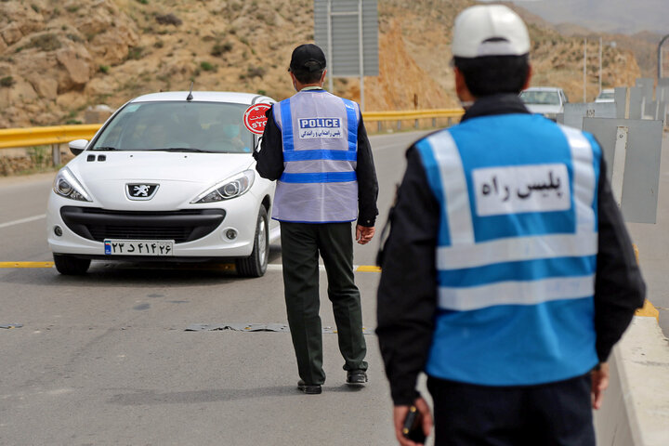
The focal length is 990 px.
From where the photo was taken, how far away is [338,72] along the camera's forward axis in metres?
39.8

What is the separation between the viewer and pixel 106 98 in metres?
43.5

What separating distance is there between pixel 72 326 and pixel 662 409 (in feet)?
15.0

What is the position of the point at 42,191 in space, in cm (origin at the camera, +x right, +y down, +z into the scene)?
(-498, -53, 1692)

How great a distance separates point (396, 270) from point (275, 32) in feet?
180

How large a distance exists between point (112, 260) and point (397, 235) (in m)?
7.02

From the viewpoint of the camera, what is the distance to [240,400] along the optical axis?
545 centimetres

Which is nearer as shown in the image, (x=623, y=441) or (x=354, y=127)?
(x=623, y=441)

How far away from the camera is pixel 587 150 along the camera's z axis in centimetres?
253

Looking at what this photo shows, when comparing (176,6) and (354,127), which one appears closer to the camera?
(354,127)

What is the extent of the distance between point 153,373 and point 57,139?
1631cm

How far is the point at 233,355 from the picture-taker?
6.40 meters

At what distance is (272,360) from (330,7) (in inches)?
1328

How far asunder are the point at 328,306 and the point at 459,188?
5676 millimetres

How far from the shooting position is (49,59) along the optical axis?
42.4 meters

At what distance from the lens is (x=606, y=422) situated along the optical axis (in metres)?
4.48

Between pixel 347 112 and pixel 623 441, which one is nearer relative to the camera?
pixel 623 441

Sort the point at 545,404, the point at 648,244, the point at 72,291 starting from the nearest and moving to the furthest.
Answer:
the point at 545,404 < the point at 72,291 < the point at 648,244

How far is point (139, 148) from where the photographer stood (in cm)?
957

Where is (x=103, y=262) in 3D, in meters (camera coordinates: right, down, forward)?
(-2.32, 0.40, 9.98)

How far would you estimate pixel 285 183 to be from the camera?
18.2 ft

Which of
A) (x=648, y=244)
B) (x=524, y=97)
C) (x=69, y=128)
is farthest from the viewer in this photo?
(x=524, y=97)

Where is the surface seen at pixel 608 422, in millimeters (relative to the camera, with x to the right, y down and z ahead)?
(1214, 884, 4410)
